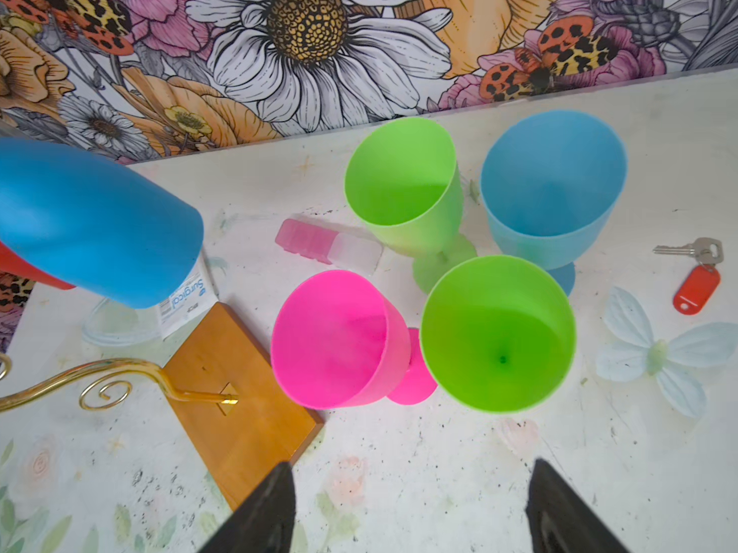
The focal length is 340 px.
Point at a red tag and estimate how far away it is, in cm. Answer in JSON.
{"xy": [700, 284], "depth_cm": 30.6}
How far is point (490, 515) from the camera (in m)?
0.302
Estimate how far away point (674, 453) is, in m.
0.278
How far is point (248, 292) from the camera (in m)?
0.455
